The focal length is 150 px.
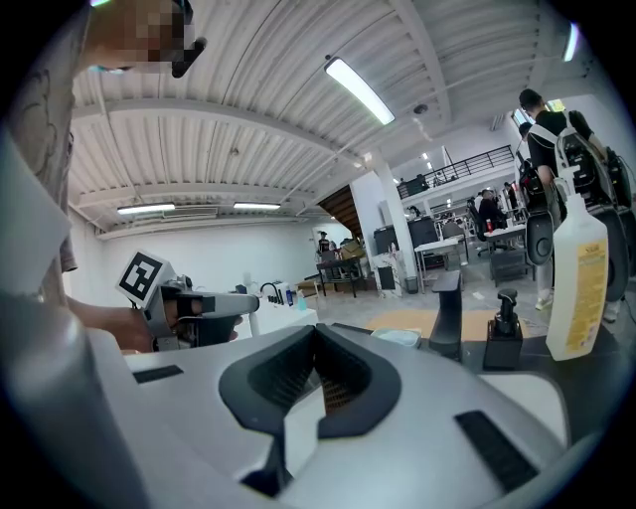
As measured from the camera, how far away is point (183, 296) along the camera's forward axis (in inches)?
5.58

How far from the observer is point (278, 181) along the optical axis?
3310 millimetres

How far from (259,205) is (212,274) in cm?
224.7

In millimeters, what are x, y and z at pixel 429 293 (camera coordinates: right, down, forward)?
(1893, 712, 2165)

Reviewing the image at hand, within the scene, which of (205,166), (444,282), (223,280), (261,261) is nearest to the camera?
(444,282)

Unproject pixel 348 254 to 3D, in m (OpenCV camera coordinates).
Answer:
(0.709, 0.047, 3.543)

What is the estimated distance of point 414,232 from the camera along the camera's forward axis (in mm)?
2695

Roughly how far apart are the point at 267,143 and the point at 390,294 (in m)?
3.336

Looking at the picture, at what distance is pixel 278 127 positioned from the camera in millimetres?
1603

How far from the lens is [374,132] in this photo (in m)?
2.173

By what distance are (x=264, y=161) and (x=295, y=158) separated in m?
0.592

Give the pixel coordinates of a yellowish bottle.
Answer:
[574,279]

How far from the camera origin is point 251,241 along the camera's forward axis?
169.92 inches

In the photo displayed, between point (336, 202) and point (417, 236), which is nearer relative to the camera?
point (417, 236)

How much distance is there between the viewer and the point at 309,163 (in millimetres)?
2883

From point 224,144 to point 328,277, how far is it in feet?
12.224

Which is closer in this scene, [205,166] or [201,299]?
[201,299]

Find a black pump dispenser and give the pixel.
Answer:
(500, 333)

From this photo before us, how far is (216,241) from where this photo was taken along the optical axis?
3678mm
